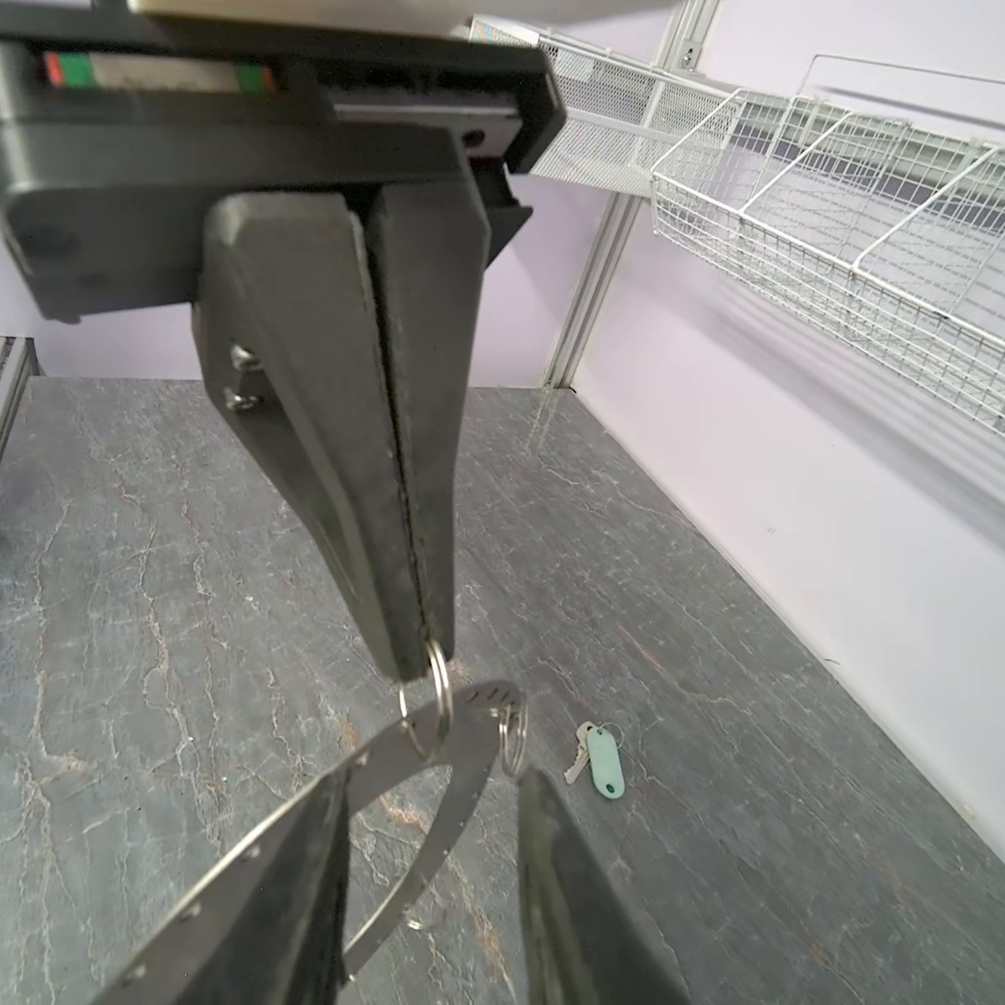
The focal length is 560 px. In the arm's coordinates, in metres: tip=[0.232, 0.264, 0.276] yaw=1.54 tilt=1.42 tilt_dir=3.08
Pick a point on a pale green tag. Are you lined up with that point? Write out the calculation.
Pale green tag: pixel (604, 759)
Going straight down, the gripper lands: below the image
Offset right in the image ≈ 0.187 m
Offset up in the image ≈ 0.181 m
Image right, in the arm's axes = (cos(yaw), sin(yaw)) = (cos(1.54), sin(1.54)) = (0.031, 1.000)
Image up, in the arm's axes = (-sin(yaw), cos(yaw)) = (-1.000, 0.031)
Move = offset right × image right + offset up × image up = 0.187 × (0.031, 1.000) + 0.181 × (-1.000, 0.031) = (-0.175, 0.193) m
Goal = tip + move = (0.232, 0.264) + (-0.175, 0.193) = (0.057, 0.457) m
Distance to move = √((-0.175)² + 0.193²) = 0.261 m
Lined up (within 0.02 m)? 0.261 ≥ 0.02, so no
